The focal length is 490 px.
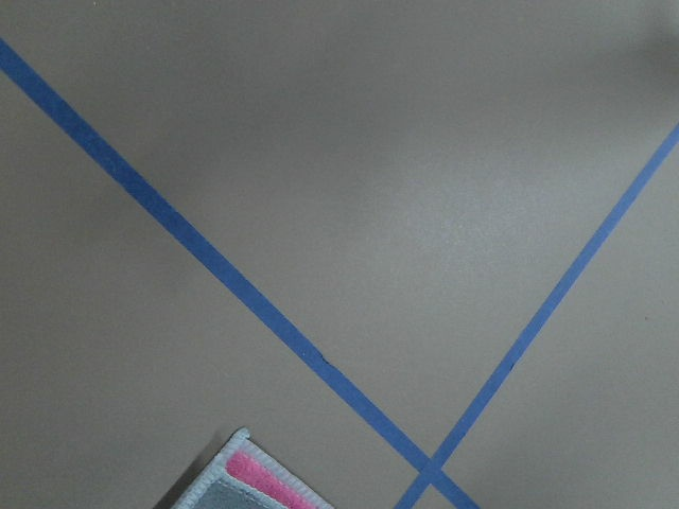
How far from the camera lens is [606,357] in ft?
1.121

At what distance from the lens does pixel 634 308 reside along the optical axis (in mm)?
351

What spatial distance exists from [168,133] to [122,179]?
32 millimetres

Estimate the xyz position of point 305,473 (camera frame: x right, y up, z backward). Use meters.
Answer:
(-0.019, -0.118, -0.268)

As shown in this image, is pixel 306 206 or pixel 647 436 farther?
pixel 647 436

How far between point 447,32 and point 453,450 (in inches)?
10.02

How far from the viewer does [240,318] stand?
0.842ft

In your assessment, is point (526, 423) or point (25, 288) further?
point (526, 423)

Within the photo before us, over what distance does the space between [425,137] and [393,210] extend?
0.162 feet

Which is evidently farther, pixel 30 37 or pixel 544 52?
pixel 544 52

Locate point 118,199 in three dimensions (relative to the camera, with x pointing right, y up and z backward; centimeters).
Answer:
(-10.6, 2.7, -23.7)

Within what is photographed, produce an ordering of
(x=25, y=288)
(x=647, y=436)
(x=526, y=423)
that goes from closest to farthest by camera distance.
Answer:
(x=25, y=288), (x=526, y=423), (x=647, y=436)

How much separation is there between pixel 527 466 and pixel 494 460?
27 mm

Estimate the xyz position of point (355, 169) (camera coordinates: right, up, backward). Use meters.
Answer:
(0.009, 0.050, -0.278)

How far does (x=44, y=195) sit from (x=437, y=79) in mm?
222

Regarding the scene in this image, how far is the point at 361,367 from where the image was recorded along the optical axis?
0.280 meters

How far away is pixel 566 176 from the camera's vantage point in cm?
33.0

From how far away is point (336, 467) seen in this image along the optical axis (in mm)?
274

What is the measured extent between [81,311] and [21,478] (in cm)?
8.0

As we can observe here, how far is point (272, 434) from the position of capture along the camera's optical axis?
0.860ft

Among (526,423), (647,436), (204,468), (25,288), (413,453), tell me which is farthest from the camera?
(647,436)

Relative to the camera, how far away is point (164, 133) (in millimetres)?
244

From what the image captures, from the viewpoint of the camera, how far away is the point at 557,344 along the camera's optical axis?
0.327m
